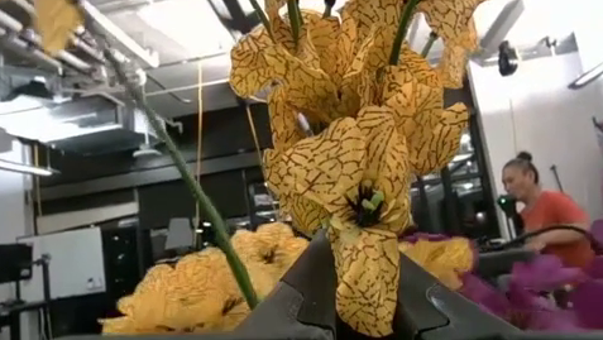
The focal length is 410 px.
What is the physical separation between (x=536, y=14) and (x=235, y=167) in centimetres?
354.0

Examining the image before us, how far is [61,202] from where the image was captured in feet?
16.00

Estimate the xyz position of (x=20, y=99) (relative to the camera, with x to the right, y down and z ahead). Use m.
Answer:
(-2.295, -0.579, 3.387)

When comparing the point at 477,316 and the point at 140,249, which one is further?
the point at 140,249

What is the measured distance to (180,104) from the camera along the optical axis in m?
4.64

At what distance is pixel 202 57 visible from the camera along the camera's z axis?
3899 mm

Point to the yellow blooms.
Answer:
(364, 138)

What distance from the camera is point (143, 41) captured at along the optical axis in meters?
3.49

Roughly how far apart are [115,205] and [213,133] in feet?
4.69

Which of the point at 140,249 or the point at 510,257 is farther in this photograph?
the point at 140,249

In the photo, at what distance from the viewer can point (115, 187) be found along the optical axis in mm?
4814

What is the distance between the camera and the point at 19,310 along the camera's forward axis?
3.46 meters

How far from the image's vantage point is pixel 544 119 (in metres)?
4.47

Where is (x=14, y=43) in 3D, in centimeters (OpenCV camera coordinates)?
(-211.5, -93.2, 306.0)

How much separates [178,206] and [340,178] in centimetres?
490.8

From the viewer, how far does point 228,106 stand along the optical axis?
4979 millimetres

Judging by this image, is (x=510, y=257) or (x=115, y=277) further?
(x=115, y=277)

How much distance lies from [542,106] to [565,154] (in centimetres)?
58.4
